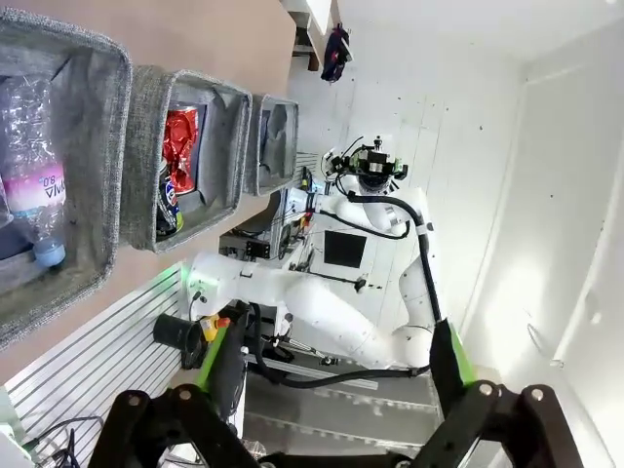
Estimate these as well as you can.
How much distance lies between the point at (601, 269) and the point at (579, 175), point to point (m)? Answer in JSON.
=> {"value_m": 0.76}
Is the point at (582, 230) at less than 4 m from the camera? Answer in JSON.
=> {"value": true}
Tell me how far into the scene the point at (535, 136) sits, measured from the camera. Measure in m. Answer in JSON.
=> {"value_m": 2.74}
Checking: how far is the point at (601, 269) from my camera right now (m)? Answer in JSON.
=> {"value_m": 1.62}
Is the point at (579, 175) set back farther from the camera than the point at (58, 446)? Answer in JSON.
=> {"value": true}
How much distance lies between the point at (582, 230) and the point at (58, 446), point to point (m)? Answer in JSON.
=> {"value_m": 2.70}
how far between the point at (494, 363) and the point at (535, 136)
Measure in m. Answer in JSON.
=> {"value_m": 2.09}
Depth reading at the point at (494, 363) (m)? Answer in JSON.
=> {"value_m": 2.73}
